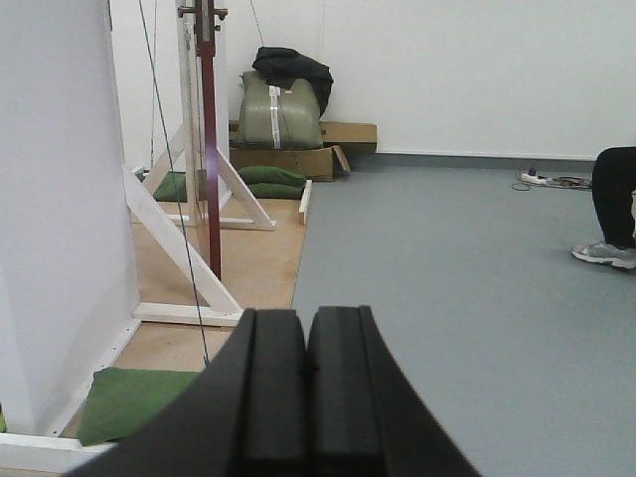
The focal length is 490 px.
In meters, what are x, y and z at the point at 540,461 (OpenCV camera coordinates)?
(0.584, 0.612, 1.243)

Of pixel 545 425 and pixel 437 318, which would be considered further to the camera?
pixel 437 318

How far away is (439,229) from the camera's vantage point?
8.994ft

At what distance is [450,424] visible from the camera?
4.431ft

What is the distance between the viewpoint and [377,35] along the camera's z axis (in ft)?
12.206

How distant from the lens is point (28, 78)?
1.092 metres

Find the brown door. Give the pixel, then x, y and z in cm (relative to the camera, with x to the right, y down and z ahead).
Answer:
(210, 149), at (-32.1, -22.6, 164.9)

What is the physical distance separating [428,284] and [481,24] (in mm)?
2406

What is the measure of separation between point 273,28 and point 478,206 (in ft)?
6.591

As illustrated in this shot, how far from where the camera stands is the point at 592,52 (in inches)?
144.08

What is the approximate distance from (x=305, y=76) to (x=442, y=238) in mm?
1688

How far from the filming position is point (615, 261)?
2292 millimetres

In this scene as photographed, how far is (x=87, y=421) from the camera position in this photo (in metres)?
1.130

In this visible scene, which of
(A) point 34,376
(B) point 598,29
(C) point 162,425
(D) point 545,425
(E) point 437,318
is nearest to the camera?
(C) point 162,425

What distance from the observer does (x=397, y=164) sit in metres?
4.065

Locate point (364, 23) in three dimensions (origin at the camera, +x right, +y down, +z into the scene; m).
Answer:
(0.432, -1.446, 3.699)

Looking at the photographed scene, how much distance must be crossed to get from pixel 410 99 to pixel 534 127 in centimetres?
99.0

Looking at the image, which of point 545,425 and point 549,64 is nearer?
point 545,425
